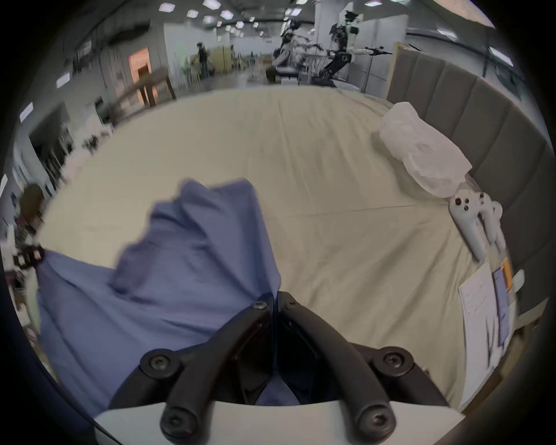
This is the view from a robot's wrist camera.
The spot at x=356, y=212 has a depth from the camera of 195 mm.
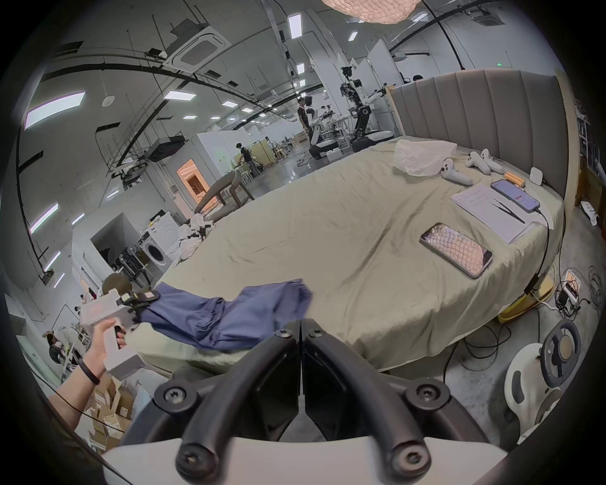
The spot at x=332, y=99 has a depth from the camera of 4610 mm.
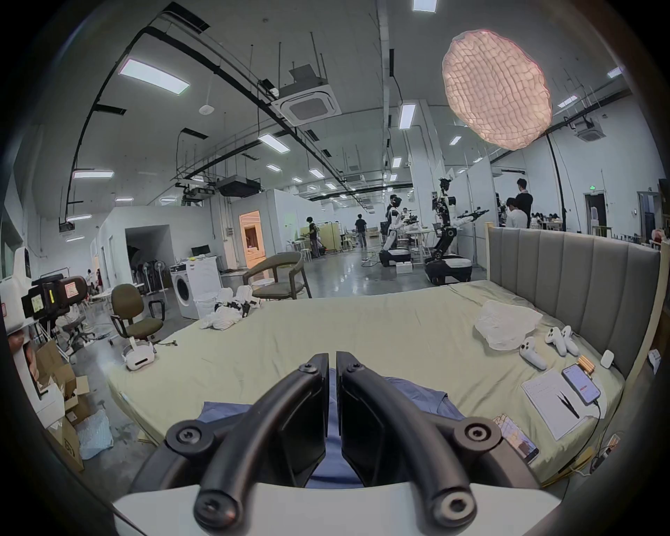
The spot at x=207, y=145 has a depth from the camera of 5658 mm.
